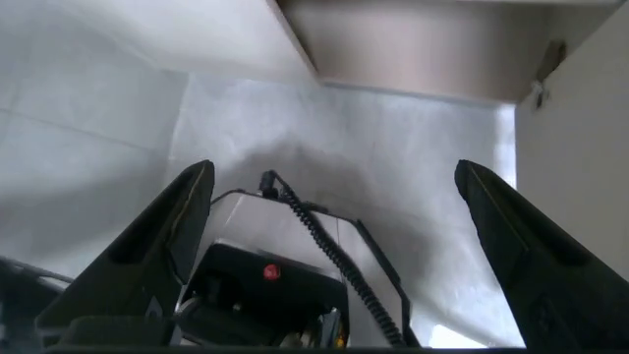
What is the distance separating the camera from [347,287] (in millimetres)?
507

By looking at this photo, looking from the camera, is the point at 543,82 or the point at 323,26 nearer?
the point at 543,82

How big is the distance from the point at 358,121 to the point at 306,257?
0.38m

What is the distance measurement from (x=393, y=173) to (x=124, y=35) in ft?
2.06

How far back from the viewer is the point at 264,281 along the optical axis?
0.55 m

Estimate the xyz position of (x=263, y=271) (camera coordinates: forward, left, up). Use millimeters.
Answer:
(544, 82, -160)

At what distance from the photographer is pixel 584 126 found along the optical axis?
1.064 feet

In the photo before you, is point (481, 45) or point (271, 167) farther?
point (271, 167)

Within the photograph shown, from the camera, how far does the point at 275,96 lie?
0.84 m

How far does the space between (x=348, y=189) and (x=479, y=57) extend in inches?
14.82

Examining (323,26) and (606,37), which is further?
(323,26)

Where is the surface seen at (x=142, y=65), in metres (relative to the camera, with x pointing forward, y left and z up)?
(0.776, 0.408, 0.268)

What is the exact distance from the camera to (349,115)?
783 mm

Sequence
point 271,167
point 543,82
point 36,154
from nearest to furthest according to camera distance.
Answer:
point 543,82, point 36,154, point 271,167

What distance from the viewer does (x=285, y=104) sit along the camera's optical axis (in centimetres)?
83.2

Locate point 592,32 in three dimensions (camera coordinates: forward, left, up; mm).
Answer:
(327, -285, 146)

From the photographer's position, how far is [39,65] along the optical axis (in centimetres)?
57.7

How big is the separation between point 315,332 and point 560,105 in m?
0.46

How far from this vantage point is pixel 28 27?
0.55 metres

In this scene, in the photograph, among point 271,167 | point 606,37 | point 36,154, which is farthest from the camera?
point 271,167

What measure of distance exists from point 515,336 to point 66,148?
38.50 inches

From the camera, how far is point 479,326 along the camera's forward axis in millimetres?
655

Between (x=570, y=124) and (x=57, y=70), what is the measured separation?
0.82 meters
